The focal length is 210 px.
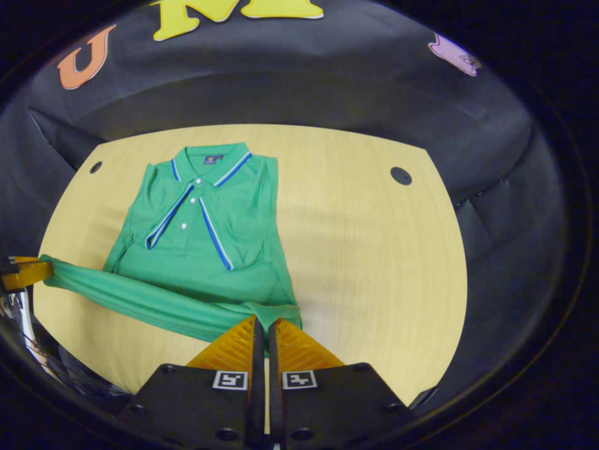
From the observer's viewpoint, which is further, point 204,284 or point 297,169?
point 297,169

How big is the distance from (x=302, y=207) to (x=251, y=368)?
291 millimetres

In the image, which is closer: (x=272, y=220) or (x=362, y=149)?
(x=272, y=220)

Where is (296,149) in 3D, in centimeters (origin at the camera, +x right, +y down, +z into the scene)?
(-0.2, -18.7, 41.3)

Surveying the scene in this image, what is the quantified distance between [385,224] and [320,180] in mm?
152

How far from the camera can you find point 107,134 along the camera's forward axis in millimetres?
368

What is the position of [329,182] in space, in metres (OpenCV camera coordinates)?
(0.058, -0.090, 0.371)

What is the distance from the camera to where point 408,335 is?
243 millimetres

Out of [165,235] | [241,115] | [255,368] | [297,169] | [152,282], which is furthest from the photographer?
[241,115]

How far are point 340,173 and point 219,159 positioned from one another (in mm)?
254

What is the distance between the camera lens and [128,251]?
25.8 cm

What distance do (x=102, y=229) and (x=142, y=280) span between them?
0.194 m

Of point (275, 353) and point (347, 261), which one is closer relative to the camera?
point (275, 353)

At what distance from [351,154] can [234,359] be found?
454mm

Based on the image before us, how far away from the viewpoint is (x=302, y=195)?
35.2 centimetres

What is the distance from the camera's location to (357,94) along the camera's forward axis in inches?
13.54

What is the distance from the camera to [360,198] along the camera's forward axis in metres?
0.360

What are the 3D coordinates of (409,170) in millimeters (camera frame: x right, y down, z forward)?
(271, -147, 416)

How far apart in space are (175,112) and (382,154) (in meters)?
0.544

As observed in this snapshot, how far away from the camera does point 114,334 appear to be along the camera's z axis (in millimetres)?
180

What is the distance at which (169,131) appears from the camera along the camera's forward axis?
43.1 cm

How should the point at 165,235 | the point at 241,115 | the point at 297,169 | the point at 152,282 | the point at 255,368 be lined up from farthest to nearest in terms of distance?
the point at 241,115, the point at 297,169, the point at 165,235, the point at 152,282, the point at 255,368

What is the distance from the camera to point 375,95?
340 millimetres
